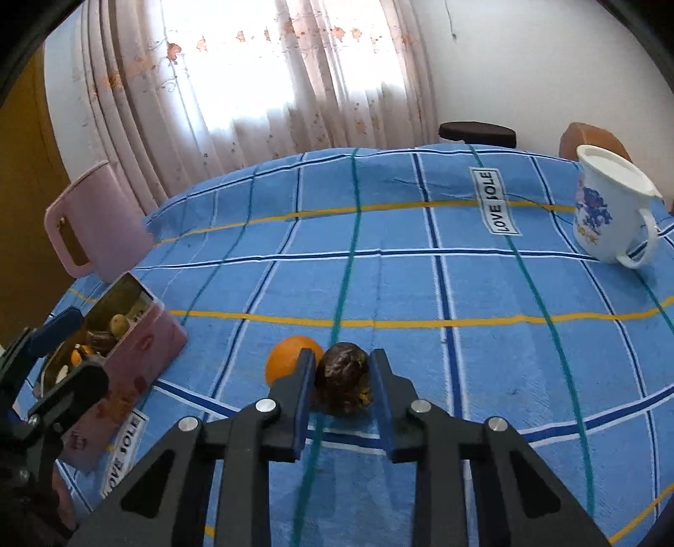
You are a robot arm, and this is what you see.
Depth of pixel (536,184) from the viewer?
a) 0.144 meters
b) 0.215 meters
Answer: b
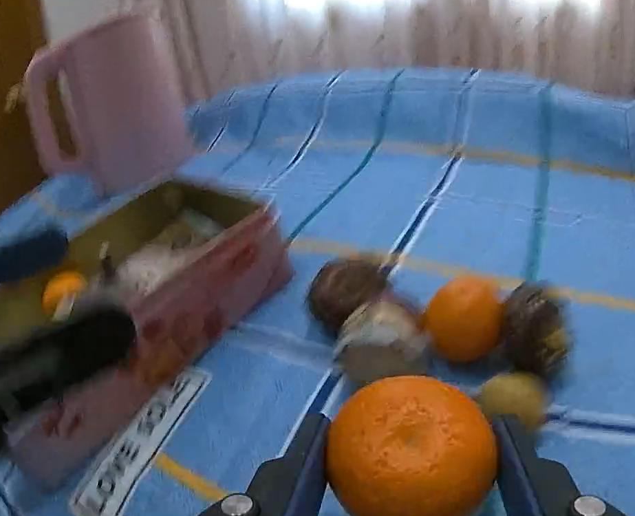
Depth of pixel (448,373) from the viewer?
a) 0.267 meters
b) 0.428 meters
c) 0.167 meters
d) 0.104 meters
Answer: c
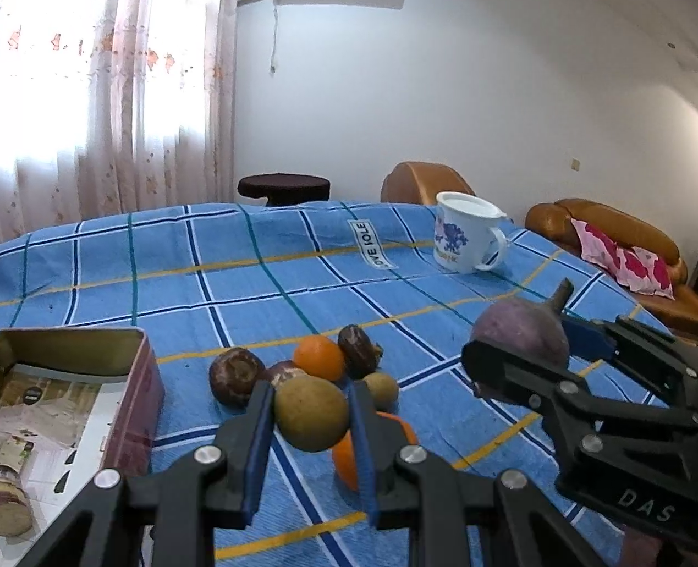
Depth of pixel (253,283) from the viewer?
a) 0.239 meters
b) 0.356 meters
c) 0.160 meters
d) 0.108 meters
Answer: b
